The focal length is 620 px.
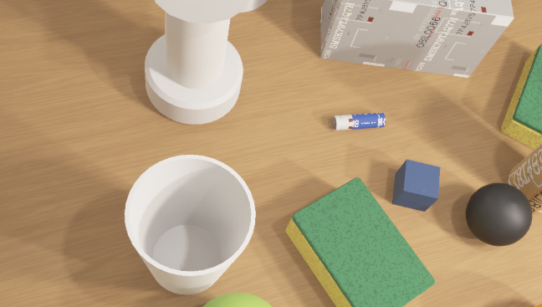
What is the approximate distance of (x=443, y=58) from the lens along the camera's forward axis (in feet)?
2.05

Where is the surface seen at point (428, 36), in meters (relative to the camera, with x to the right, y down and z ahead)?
(0.151, -0.112, 0.596)

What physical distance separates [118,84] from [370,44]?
0.803ft

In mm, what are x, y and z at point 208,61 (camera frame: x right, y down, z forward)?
(-52, -77, 525)

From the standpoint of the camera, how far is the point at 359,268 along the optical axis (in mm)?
502

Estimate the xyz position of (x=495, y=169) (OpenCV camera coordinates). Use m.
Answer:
(0.221, 0.016, 0.609)

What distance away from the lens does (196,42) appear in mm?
497

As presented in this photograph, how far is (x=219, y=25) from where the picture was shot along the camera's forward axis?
48.8 cm

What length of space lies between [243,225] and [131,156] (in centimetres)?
15.5

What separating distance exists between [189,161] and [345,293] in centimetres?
16.2

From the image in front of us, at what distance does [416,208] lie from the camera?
0.57m

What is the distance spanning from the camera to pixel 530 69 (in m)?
0.64

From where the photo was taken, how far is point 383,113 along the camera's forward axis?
60.3 cm

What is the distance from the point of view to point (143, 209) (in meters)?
0.46

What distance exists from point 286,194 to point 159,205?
5.02 inches

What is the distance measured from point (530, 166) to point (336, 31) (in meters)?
0.22

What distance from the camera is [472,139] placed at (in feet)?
2.04
